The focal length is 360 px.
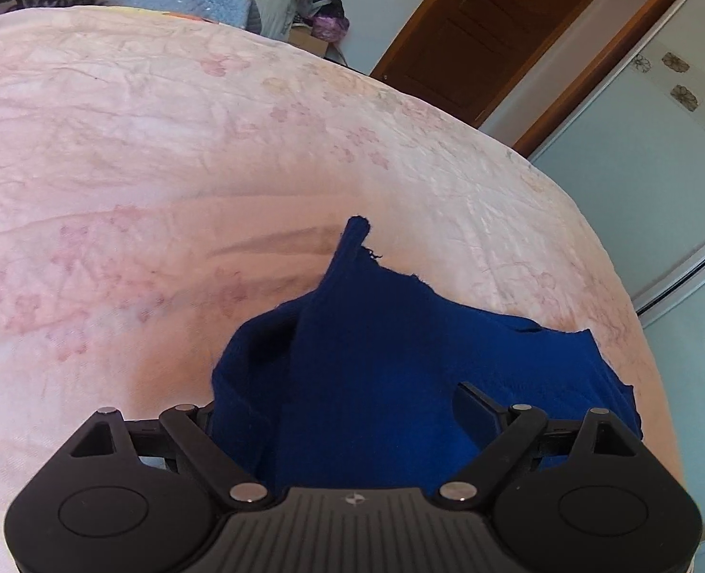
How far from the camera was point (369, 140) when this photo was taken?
33.4 centimetres

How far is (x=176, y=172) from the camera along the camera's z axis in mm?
188

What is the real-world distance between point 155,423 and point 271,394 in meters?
0.055

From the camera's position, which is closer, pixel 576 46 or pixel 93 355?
pixel 93 355

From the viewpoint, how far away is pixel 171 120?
0.210 m

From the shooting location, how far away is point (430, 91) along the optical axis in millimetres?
2108

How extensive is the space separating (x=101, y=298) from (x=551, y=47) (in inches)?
109.28

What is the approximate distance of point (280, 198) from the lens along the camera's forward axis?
0.728ft

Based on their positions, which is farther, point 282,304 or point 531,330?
point 531,330

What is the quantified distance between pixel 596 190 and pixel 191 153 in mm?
1265

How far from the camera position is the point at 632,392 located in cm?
32.1

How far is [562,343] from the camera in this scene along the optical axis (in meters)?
0.287

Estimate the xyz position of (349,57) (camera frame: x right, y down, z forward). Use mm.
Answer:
(-20, -1425, 1892)

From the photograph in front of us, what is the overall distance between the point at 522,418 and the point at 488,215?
1.102ft

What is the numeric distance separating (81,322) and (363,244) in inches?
6.92

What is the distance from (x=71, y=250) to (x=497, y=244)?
362 mm

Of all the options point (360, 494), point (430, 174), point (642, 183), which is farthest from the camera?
point (642, 183)

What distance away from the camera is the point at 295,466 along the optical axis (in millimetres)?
129

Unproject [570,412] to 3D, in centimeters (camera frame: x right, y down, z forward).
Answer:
(16.5, 9.3, 22.0)

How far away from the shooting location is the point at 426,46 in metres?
1.821

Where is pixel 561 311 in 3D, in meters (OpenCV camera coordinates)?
(0.238, 0.026, 0.357)

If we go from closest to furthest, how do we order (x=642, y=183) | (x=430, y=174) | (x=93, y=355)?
1. (x=93, y=355)
2. (x=430, y=174)
3. (x=642, y=183)

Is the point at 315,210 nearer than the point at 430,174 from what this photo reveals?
Yes
